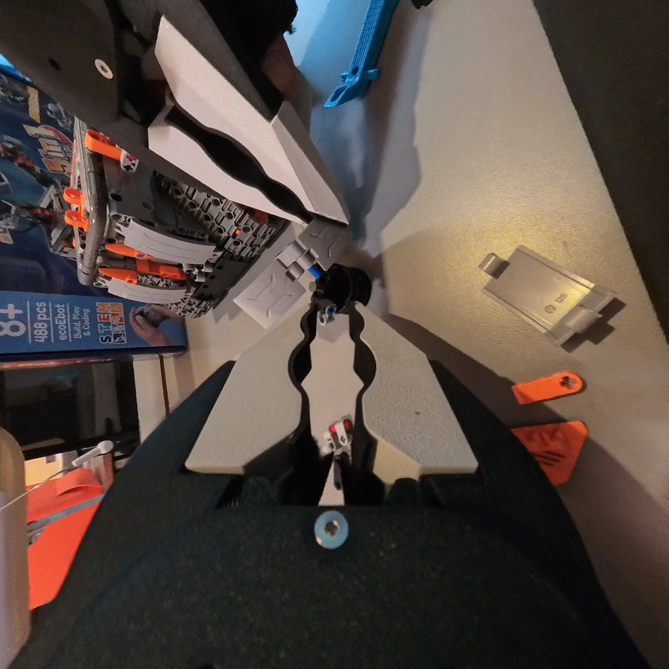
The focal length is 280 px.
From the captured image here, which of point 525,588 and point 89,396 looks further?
point 89,396

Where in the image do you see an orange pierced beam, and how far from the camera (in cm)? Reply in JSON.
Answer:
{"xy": [546, 387], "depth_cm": 11.1}

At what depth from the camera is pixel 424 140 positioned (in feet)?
0.484

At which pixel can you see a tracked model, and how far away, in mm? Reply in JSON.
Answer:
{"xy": [163, 246], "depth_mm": 190}

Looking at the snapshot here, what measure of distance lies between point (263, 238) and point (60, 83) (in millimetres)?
118

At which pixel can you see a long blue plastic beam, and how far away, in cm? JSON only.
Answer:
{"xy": [358, 65], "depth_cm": 16.2}

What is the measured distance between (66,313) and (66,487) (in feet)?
4.924

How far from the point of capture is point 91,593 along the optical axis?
0.045m

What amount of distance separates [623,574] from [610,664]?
0.104 m

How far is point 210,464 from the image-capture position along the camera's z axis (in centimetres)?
6.3

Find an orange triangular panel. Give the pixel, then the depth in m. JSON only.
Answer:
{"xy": [550, 452], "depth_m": 0.113}

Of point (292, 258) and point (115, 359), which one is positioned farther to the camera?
point (115, 359)

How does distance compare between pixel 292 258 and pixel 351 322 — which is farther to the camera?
pixel 292 258

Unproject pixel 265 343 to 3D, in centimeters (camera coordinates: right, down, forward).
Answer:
(-2.5, 0.3, 10.3)

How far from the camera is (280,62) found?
113 millimetres

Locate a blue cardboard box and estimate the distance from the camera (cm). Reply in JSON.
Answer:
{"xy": [90, 322], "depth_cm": 29.9}

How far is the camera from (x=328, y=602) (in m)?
0.041

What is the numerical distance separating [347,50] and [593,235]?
0.184 metres

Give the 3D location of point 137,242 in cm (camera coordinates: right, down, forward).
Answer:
(-13.0, -6.0, 18.4)

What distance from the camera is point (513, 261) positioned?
119 millimetres

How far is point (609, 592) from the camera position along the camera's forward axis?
10.5 centimetres

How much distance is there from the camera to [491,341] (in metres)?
0.130
